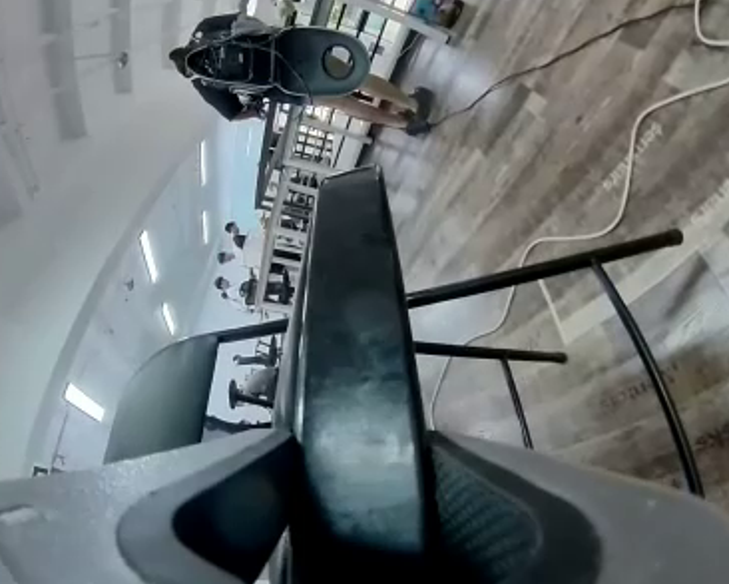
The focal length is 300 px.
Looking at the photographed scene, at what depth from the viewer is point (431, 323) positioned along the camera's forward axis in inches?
44.14

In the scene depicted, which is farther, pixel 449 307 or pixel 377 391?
pixel 449 307

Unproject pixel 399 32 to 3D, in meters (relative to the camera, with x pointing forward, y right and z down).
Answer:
(1.864, 0.279, -1.988)

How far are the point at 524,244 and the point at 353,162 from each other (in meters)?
2.41

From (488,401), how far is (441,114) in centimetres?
128.3

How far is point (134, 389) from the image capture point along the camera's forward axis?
1.293ft

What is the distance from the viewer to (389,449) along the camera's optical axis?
3.53 inches

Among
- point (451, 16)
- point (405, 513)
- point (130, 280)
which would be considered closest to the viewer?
point (405, 513)

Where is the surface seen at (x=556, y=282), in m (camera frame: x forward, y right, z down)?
(0.621, 0.438, -0.021)

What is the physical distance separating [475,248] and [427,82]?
123.0cm

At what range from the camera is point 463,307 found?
0.95 meters

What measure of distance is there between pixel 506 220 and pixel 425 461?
34.11 inches

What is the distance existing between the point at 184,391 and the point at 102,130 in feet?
15.00

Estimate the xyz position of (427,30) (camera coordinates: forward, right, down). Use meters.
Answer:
(1.289, 0.346, -1.401)

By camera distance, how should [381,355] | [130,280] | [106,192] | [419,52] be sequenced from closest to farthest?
[381,355] < [419,52] < [106,192] < [130,280]

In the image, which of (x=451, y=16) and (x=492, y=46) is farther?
(x=451, y=16)

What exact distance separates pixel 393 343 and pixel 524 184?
84.6 centimetres

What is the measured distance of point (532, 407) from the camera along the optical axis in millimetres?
619

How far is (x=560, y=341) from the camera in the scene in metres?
0.58

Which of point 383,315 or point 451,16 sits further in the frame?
point 451,16

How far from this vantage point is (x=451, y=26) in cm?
128.8

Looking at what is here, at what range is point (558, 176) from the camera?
64.2 cm

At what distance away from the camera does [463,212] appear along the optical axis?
103.9 centimetres
